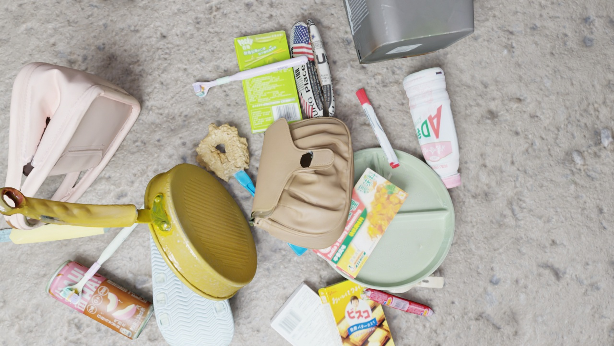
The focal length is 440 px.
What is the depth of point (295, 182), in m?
0.606
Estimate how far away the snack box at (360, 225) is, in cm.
67.9
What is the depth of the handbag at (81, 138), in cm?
60.6
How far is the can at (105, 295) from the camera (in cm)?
65.3
